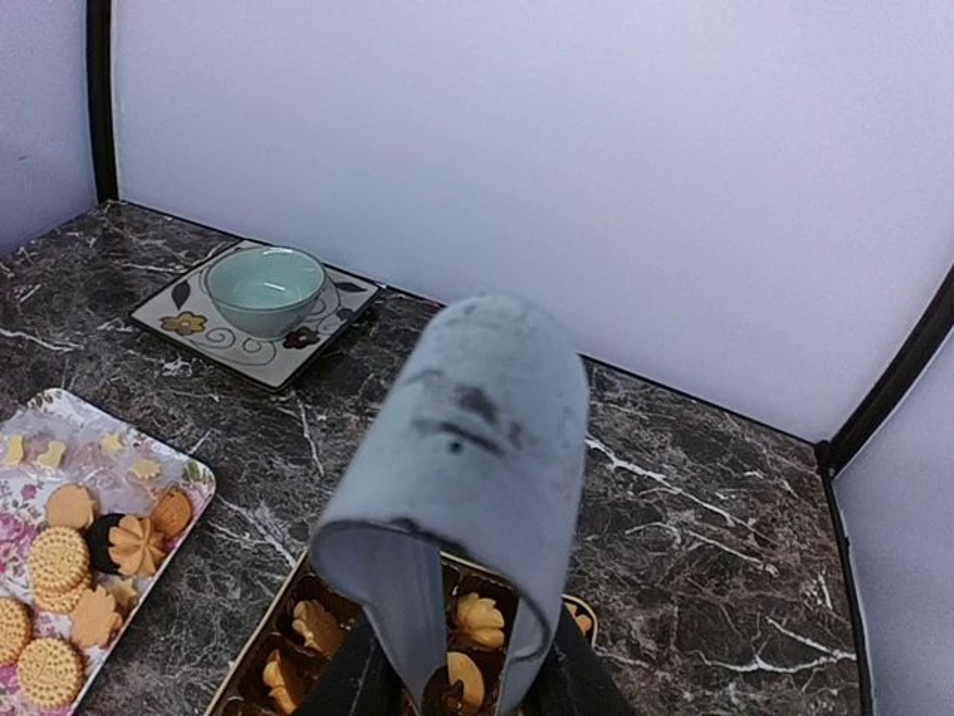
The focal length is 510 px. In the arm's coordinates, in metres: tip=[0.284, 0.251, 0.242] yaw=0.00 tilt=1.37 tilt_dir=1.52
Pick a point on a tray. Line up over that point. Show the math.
Tray: at (54, 413)
Going straight down, the gripper lands at: (465, 619)
Gap right in the image: about -0.318 m
Gap up in the image: about 0.203 m
Image right, in the arm's axes = (cos(yaw), sin(yaw)) = (cos(0.00), sin(0.00)) = (1.000, 0.000)
Image up, in the arm's axes = (-sin(yaw), cos(yaw)) = (0.000, 1.000)
Move = gap right * image right + gap up * image up = -0.318 * (1.000, 0.000) + 0.203 * (0.000, 1.000) = (-0.318, 0.203) m
Goal = tip + move = (0.284, 0.251) + (-0.318, 0.203) = (-0.034, 0.454) m
Length of the move = sqrt((-0.318)^2 + 0.203^2) = 0.377 m
Lined up already (within 0.02 m)? 0.377 >= 0.02, so no
